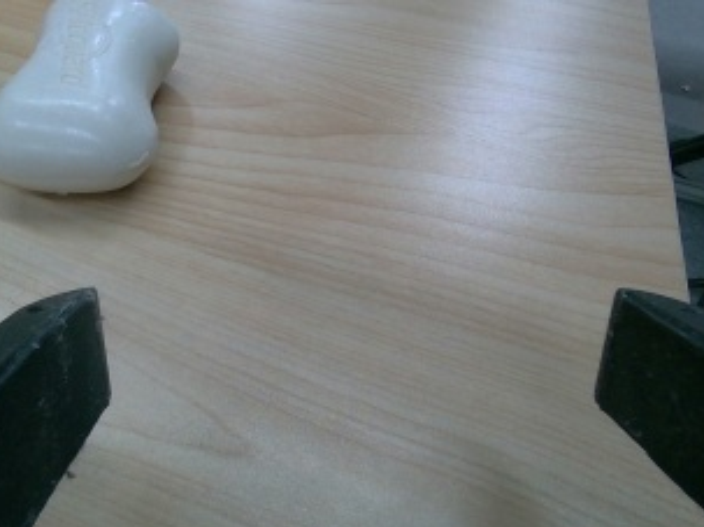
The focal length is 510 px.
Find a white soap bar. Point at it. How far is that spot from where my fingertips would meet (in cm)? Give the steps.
Where the fingertips would meet: pixel (350, 307), depth ~ 11.2 cm
White soap bar: pixel (66, 138), depth ~ 13.8 cm
Forward = object depth - fingertip depth = 13.8 - 11.2 = 2.6 cm
Right of the fingertips ~ -7.6 cm
Down from the fingertips ~ -4.5 cm
Total distance = sqrt(forward**2 + right**2 + down**2) = sqrt(2.6**2 + (-7.6)**2 + (-4.5)**2) = 9.2 cm
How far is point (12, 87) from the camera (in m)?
0.145
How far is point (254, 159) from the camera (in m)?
0.175
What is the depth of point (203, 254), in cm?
14.6
